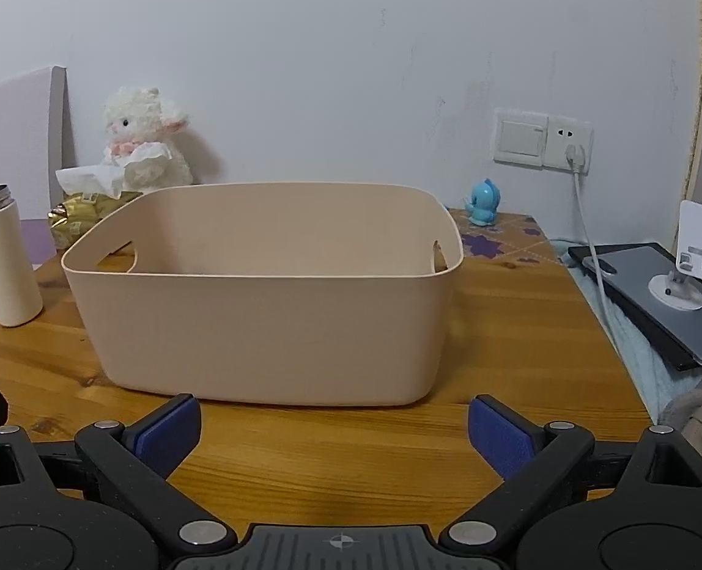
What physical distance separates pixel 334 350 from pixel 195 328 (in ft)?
0.304

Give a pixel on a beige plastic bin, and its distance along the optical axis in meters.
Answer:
(271,318), 0.278 meters

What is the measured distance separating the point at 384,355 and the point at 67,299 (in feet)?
1.321

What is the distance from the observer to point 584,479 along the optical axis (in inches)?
3.13

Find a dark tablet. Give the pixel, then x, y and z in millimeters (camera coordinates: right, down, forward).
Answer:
[685, 336], at (440, 65, 477)

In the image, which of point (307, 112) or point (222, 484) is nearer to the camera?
point (222, 484)

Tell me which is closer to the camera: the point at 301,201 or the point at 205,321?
the point at 205,321

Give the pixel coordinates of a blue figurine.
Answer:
(483, 200)

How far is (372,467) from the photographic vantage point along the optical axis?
28.4cm

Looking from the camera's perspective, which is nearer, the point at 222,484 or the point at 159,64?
the point at 222,484

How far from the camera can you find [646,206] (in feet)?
2.298

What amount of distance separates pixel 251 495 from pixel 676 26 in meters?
0.891

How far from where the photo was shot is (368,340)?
288 millimetres

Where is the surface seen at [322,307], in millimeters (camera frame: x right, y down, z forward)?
(-17, 14, 274)

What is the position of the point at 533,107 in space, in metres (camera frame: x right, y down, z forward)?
(0.294, -0.286, 0.653)

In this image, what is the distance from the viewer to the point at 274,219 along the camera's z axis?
0.456 m

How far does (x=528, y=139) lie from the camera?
676 mm

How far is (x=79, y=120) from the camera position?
2.383 ft

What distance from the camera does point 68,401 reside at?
322 millimetres

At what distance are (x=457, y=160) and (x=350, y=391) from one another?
0.516 metres
